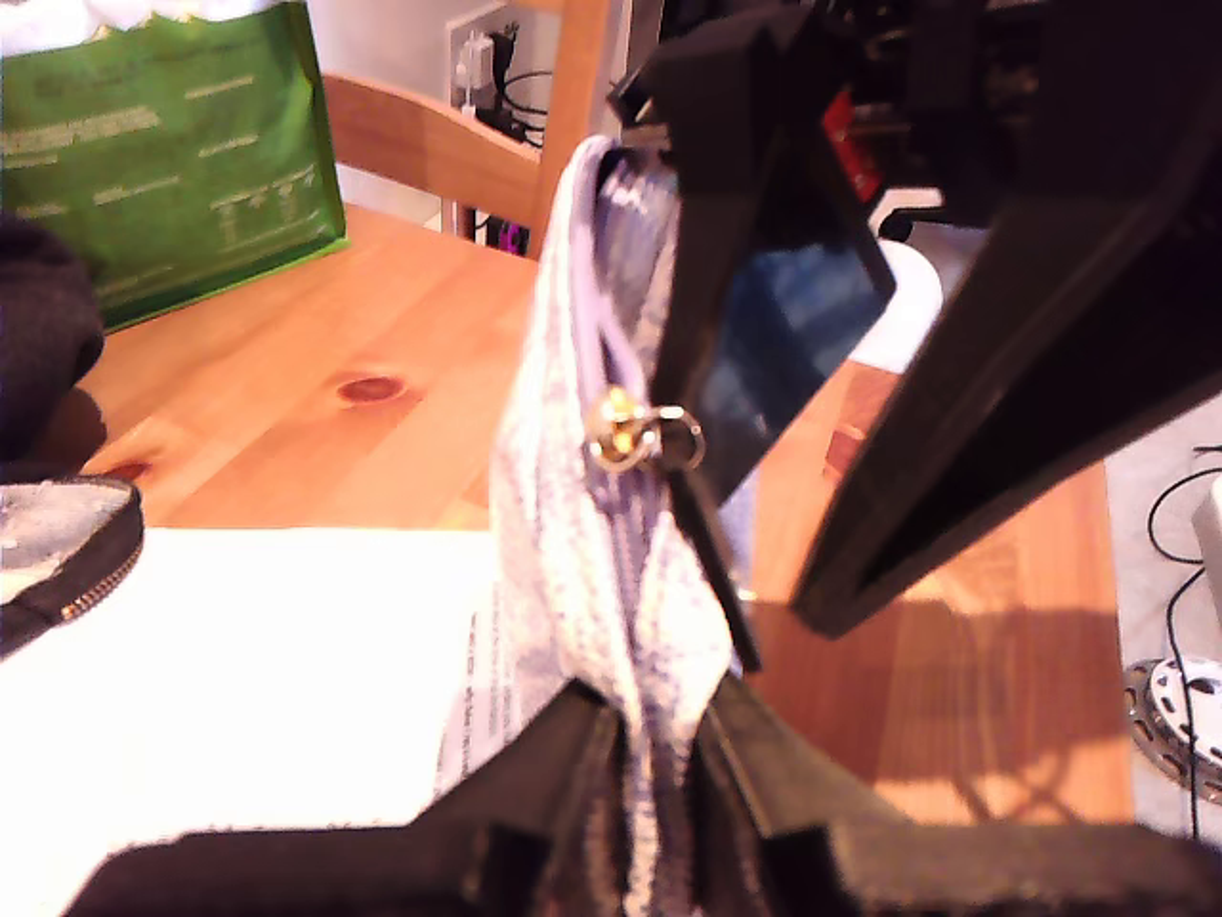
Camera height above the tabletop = 0.259 m.
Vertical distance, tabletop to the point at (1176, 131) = 0.232 m.
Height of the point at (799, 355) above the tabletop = 0.179 m.
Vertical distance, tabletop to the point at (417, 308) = 0.000 m.
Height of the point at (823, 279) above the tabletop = 0.188 m.
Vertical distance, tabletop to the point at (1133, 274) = 0.217 m.
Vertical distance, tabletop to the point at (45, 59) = 0.126 m.
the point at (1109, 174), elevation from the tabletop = 0.226 m.
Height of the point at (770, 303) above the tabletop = 0.188 m.
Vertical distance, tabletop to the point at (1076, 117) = 0.230 m.
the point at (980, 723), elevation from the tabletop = 0.000 m.
